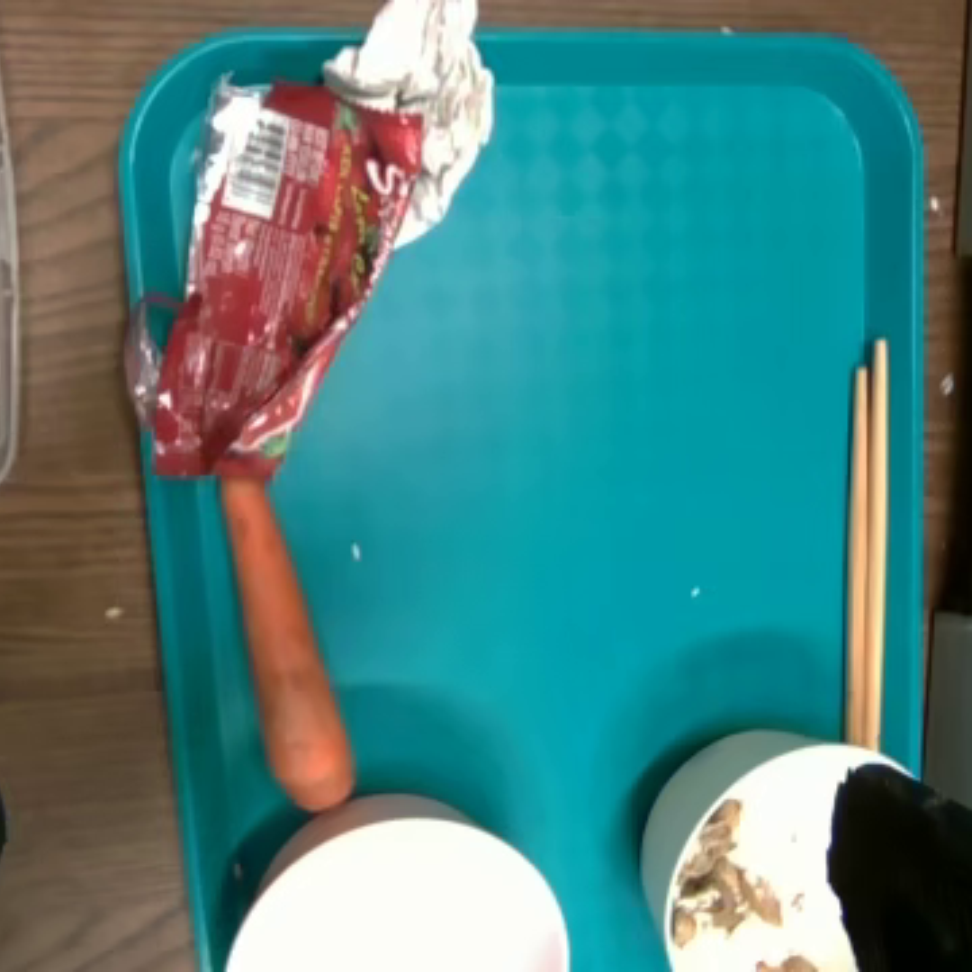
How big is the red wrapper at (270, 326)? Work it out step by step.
Real size ~ 12.7 cm
Opposite edges: (232, 473), (331, 94)
Size in pixels = sqrt((331 - 232)**2 + (473 - 94)**2) = 392 px
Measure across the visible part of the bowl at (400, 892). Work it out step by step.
Real size ~ 9.5 cm
Opposite edges: (265, 882), (544, 882)
Size in pixels = 544 - 265 = 279 px
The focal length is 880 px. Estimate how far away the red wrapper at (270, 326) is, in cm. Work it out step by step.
Depth = focal length * real size / size in pixels = 880 * 12.7 / 392 = 28.5 cm
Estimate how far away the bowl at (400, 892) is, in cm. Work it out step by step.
Depth = focal length * real size / size in pixels = 880 * 9.5 / 279 = 30.0 cm
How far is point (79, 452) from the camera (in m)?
0.309
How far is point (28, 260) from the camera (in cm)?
30.0
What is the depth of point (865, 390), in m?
0.361
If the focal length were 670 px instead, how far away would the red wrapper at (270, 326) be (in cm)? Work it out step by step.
Depth = focal length * real size / size in pixels = 670 * 12.7 / 392 = 21.7 cm
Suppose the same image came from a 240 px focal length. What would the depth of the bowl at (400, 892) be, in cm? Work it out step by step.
Depth = focal length * real size / size in pixels = 240 * 9.5 / 279 = 8.2 cm
